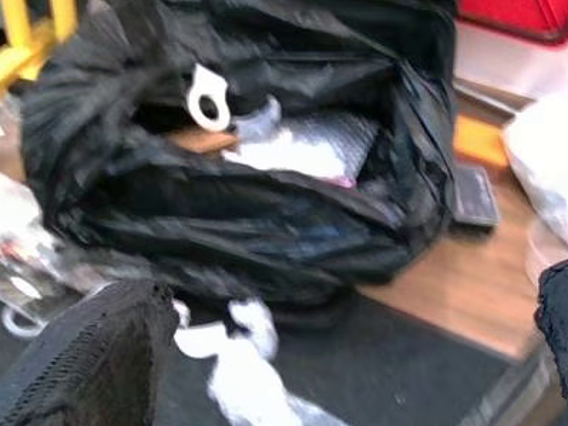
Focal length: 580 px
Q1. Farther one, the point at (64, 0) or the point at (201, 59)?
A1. The point at (64, 0).

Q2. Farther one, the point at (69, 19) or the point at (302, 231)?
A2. The point at (69, 19).

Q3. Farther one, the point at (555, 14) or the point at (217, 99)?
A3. The point at (555, 14).

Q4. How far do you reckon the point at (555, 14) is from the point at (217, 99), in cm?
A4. 61.7 cm.

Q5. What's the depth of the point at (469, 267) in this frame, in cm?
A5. 87.5 cm.

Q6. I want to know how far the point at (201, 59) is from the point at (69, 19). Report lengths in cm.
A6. 35.5 cm.

